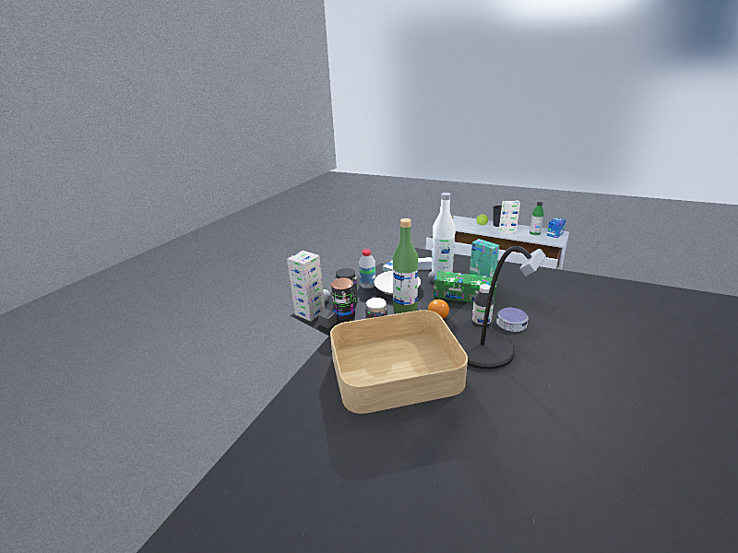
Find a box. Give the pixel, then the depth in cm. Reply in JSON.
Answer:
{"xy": [459, 286], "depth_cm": 132.7}

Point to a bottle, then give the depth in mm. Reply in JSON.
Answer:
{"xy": [405, 272], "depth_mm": 1215}

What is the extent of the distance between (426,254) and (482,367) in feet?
2.274

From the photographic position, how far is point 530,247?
2355 millimetres

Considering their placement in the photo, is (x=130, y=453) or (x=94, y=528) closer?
(x=94, y=528)

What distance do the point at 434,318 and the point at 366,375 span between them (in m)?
0.255

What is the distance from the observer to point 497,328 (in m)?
1.214

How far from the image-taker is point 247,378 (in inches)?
92.53

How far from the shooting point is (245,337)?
2.691 metres

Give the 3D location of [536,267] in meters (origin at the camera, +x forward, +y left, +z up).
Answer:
(0.916, -0.370, 0.019)

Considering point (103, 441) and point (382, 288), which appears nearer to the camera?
point (382, 288)

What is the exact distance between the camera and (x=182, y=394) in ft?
7.414

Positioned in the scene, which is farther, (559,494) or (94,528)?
(94,528)

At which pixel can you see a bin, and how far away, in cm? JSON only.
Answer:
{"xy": [395, 358], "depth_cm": 110.5}

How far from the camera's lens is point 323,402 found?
0.983m

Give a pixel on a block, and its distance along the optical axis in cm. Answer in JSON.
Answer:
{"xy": [327, 318], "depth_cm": 122.6}

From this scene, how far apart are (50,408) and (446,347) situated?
7.380 feet

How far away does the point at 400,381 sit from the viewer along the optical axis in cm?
92.4

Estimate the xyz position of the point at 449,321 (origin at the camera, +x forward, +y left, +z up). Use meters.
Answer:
(1.256, -0.245, -0.136)

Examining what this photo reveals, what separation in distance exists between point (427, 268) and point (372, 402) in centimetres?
72.6

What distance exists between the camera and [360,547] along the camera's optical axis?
691mm
